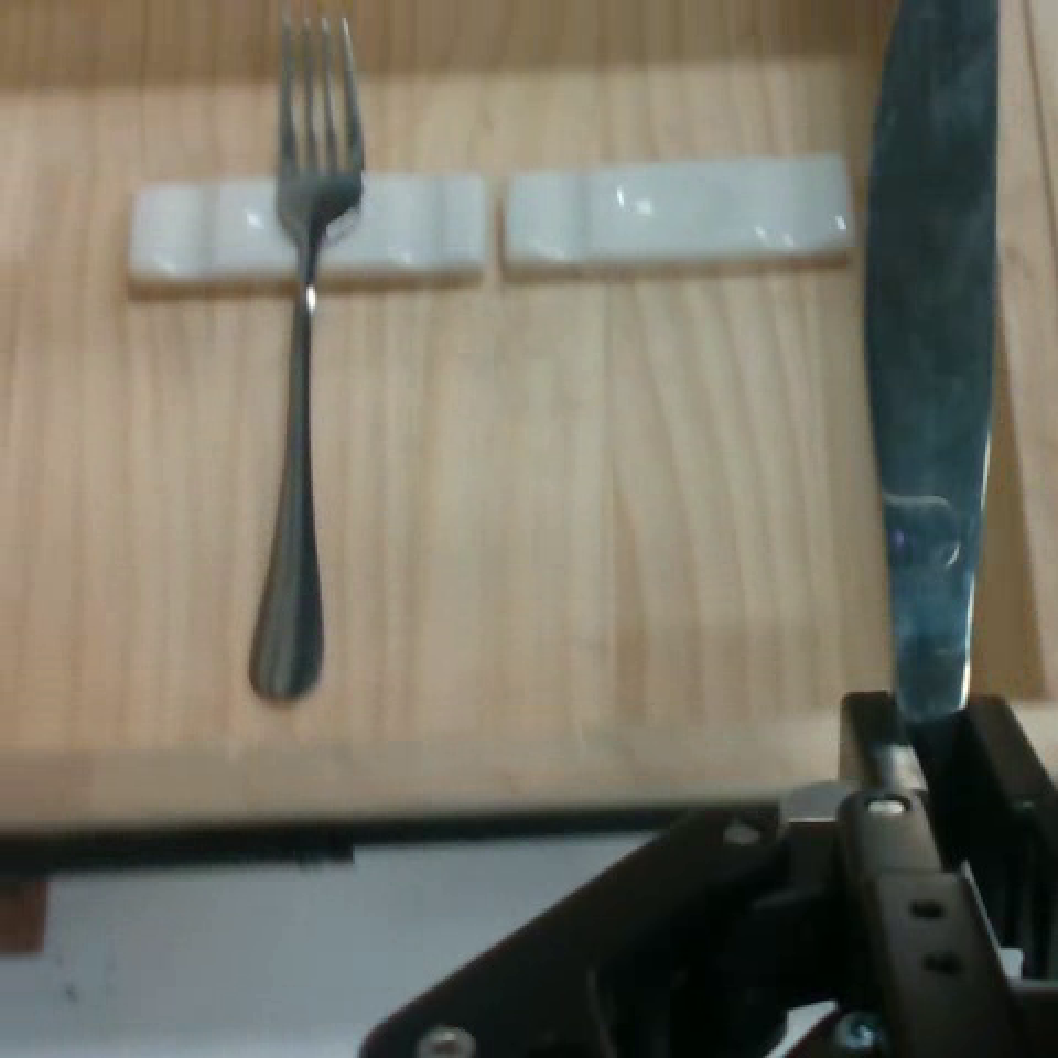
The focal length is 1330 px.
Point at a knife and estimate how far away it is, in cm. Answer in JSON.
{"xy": [933, 225], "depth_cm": 17.4}
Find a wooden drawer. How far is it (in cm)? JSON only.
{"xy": [600, 519], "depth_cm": 41.8}
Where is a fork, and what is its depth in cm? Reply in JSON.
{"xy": [320, 170], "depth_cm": 44.3}
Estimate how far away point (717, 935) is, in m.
0.125
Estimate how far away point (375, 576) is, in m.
0.414
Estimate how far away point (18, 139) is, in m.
0.463
